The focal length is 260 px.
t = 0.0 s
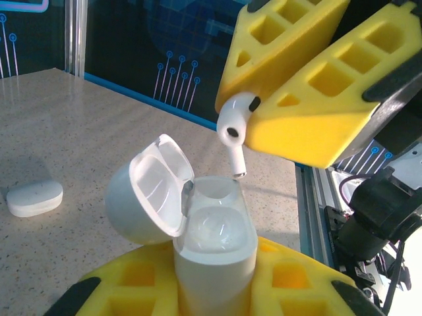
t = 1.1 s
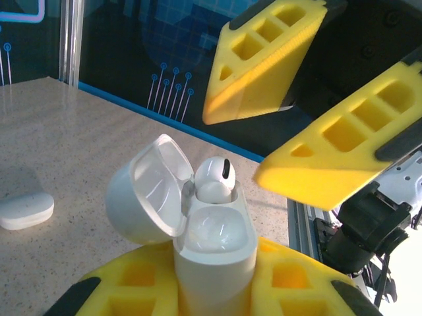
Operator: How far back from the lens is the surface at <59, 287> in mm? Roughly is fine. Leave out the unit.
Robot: 273
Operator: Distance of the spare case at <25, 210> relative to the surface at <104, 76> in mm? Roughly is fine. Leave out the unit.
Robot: 538
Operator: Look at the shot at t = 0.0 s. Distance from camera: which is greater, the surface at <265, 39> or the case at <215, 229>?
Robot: surface at <265, 39>
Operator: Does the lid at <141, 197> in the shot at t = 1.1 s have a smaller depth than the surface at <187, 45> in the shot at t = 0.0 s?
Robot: yes
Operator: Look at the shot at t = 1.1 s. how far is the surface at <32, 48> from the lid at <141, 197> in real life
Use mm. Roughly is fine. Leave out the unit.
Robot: 763
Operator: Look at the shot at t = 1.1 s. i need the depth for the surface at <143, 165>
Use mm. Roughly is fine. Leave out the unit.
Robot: 69
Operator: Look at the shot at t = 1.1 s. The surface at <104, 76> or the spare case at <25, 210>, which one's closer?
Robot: spare case at <25, 210>
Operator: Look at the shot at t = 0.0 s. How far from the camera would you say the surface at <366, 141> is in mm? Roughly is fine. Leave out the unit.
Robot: 107
